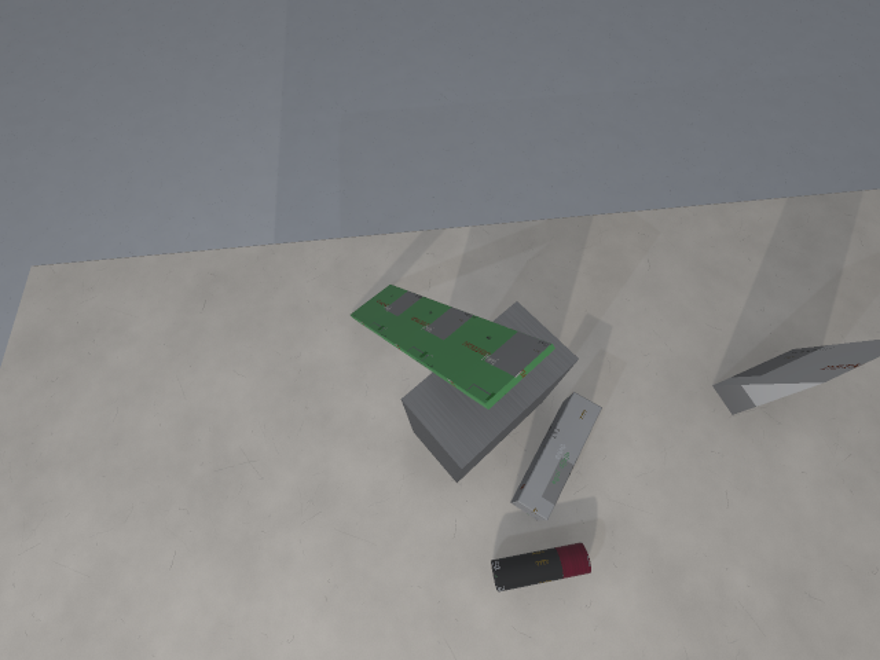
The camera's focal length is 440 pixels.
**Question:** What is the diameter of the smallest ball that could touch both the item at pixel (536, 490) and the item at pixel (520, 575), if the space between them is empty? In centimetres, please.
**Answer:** approx. 2.0 cm

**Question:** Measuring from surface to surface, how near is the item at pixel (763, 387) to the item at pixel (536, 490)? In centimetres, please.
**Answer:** approx. 11.7 cm

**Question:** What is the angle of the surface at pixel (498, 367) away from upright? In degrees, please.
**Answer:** approx. 46°

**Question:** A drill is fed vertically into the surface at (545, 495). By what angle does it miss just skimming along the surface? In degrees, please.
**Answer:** approx. 90°

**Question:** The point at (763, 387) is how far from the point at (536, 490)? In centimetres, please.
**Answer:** approx. 19.2 cm

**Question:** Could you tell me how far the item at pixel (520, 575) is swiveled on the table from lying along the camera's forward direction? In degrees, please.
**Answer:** approx. 81°

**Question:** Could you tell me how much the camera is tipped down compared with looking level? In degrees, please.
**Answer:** approx. 67°

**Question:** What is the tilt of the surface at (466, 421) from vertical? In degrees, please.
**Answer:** approx. 90°

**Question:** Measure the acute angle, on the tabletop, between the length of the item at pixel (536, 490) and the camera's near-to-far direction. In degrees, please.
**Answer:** approx. 33°

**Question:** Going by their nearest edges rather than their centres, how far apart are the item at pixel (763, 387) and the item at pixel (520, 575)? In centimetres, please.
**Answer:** approx. 17.5 cm

